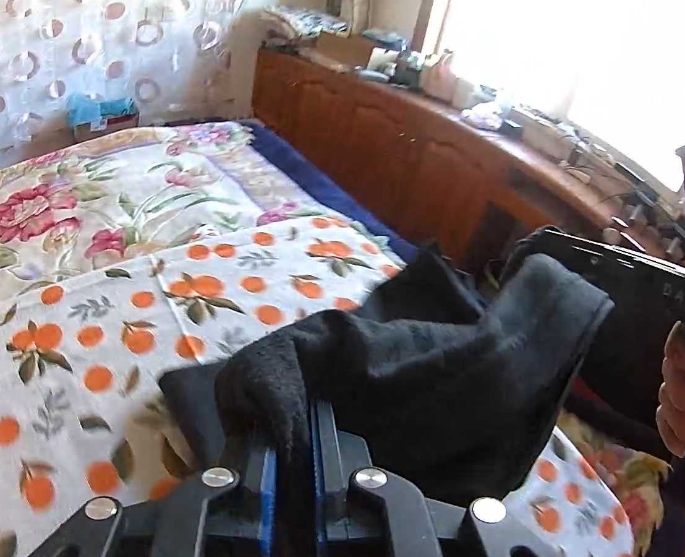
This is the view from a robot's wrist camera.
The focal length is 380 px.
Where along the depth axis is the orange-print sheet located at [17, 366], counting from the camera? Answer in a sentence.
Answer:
Looking through the camera, the orange-print sheet located at [17, 366] is about 18.6 cm away.
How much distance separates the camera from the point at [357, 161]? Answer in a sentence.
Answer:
From where the picture was taken, the point at [357, 161] is about 158.4 cm away.
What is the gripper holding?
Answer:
A piece of black cloth
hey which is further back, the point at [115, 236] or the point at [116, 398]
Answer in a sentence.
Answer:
Between the point at [115, 236] and the point at [116, 398], the one lying at greater depth is the point at [115, 236].
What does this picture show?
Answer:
A gripper holds a dark piece of fabric over a bed with floral and fruit-patterned covers, beside a wooden cabinet under a bright window, with part of a person's hand at the right edge.
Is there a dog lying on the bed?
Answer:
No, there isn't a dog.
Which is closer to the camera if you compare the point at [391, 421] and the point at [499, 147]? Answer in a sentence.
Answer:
In the depth comparison of the point at [391, 421] and the point at [499, 147], the closer one is the point at [391, 421].
